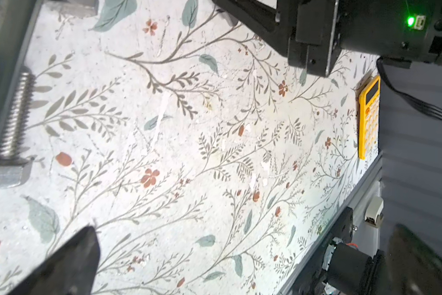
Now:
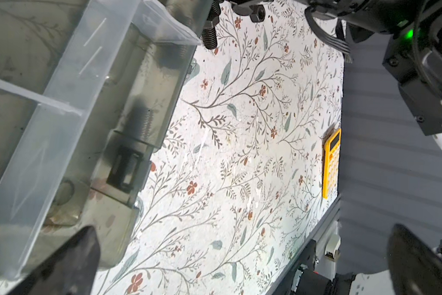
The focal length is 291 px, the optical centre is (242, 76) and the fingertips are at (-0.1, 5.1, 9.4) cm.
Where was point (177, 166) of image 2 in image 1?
[116, 152]
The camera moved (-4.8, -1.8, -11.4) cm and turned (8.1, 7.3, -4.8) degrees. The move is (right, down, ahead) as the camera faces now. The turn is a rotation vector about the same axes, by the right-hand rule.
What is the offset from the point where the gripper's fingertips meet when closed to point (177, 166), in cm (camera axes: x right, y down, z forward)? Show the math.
In image 1: (116, 152)
Lens distortion: small
With the camera's turn undone = (116, 152) rotated by (-8.1, -7.3, 4.8) degrees = (53, 191)
Disparity in x = 53 - 177 = -124 px
Pixels from centre = 53 - 242 = -189 px
Depth = (focal length * move right - pixels from centre * move ahead) / disparity = (291 * (-4.8) - (-189) * (-11.4)) / (-124) = (-1396.8 - 2154.6) / (-124) = -3551.4 / (-124) = 28.6 cm
Right of the camera ≈ -6.4 cm
Down from the camera ≈ 8.3 cm
From the fingertips = (right, down, depth) - fingertips = (-6.4, 8.3, 28.6) - (-0.1, 5.1, 9.4) = (-6.3, 3.2, 19.2) cm
Between the fingers? no
